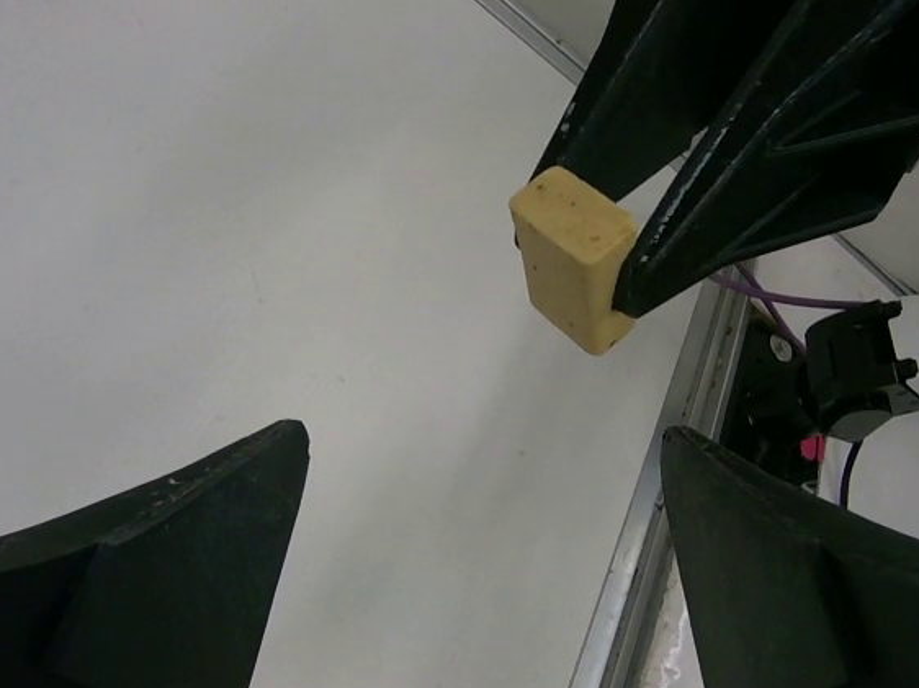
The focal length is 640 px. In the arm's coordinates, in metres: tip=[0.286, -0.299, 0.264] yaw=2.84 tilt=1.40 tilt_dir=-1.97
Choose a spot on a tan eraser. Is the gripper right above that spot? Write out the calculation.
Tan eraser: at (578, 237)
Spot straight below the gripper: (280, 586)
Offset right in the image: about -0.010 m (as if seen from straight overhead; perspective puts the point's pixel right of the landing spot)
Offset up in the image: about 0.014 m
Image right, in the arm's axes = (cos(yaw), sin(yaw)) = (cos(2.84), sin(2.84)) = (-0.955, 0.297)
Image up, in the arm's axes = (-sin(yaw), cos(yaw)) = (-0.297, -0.955)
Move = offset right * image right + offset up * image up = -0.010 * (-0.955, 0.297) + 0.014 * (-0.297, -0.955) = (0.005, -0.016) m
New position = tip + move = (0.286, -0.299) + (0.005, -0.016) = (0.291, -0.315) m
Length of the move = sqrt(0.005^2 + (-0.016)^2) = 0.017 m
Lined up (within 0.02 m)? 0.017 < 0.02, so yes
